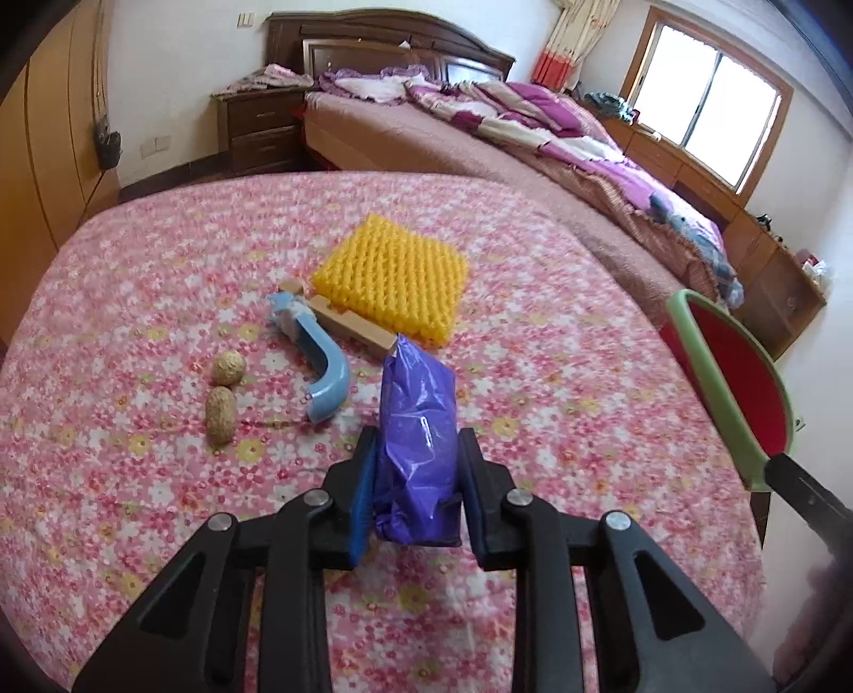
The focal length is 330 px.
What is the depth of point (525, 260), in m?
0.26
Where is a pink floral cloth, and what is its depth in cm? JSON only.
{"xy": [570, 391], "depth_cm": 17.8}
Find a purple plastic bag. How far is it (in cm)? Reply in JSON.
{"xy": [416, 494], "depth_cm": 9.1}
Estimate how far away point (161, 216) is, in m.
0.21
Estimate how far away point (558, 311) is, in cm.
22.4
